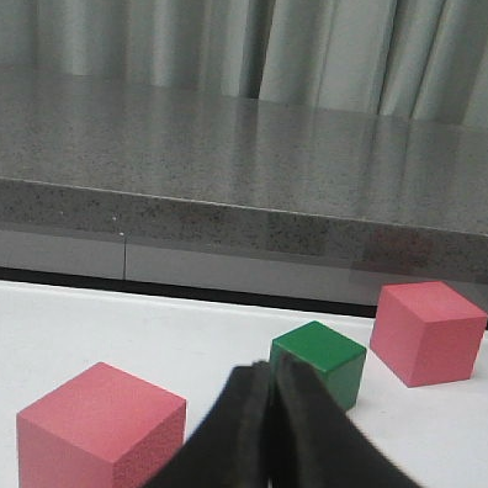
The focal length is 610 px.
> Is the pink cube at 106,429 more than 4 in distant from the gripper fingertips along a straight line?
[A] Yes
[B] No
[A]
> Is the pink cube at 106,429 to the left or right of the green cube at 337,357 in the image?
[A] left
[B] right
[A]
